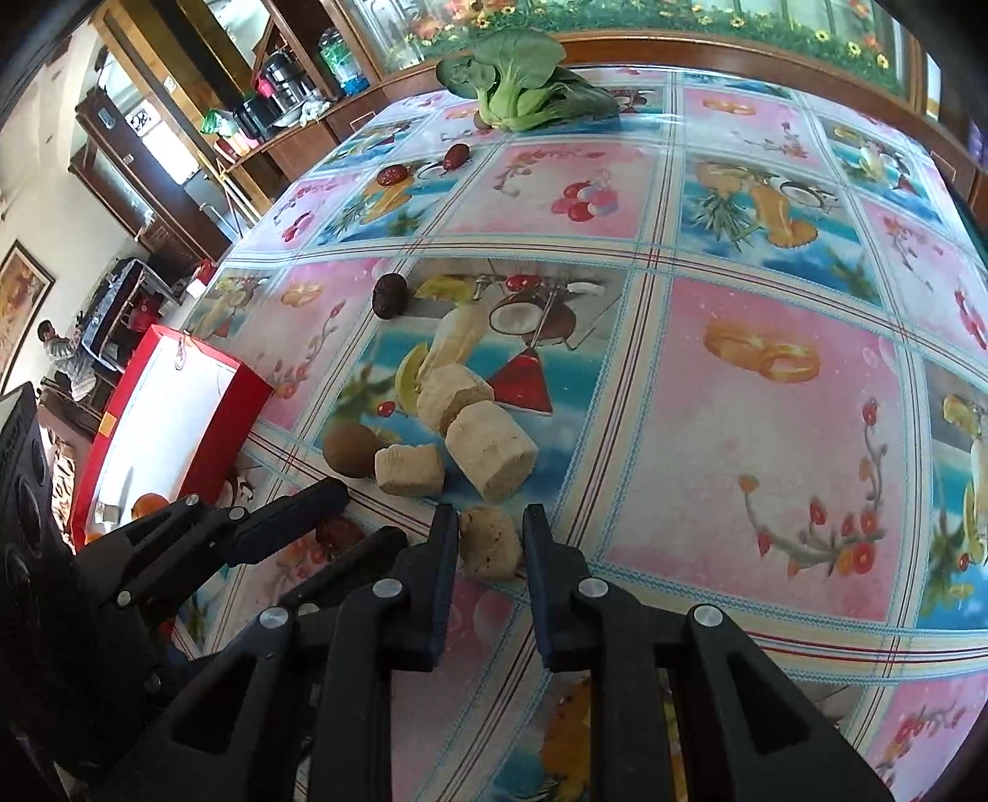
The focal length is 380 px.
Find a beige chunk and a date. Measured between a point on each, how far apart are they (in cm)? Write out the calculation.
Beige chunk: at (490, 543), depth ≈ 11.9 cm
Date: at (338, 532), depth ≈ 14.5 cm
Offset in the image plane ≈ 6.3 cm
Depth offset = 14.5 - 11.9 = 2.6 cm
Distance = √(offset in the image plane² + depth offset²) = √(6.3² + 2.6²) = 6.8 cm
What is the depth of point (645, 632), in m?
0.062
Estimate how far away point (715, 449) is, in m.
0.117
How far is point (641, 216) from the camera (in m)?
0.176
